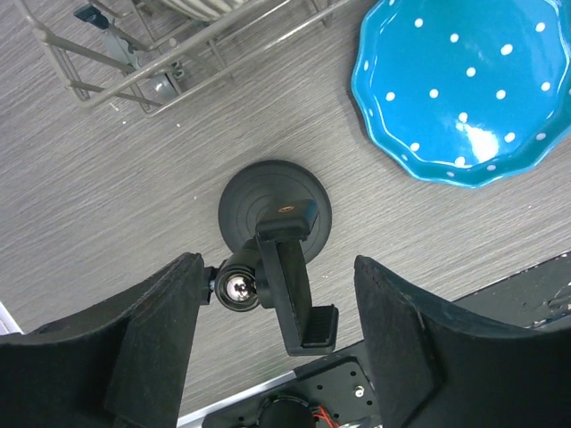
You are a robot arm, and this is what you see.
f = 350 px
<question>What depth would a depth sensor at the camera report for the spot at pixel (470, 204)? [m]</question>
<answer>Approximately 0.33 m</answer>
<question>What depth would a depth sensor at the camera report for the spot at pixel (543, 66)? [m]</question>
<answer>Approximately 0.29 m</answer>
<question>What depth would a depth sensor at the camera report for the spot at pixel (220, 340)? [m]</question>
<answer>Approximately 0.39 m</answer>
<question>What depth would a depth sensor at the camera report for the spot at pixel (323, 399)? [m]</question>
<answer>Approximately 0.39 m</answer>
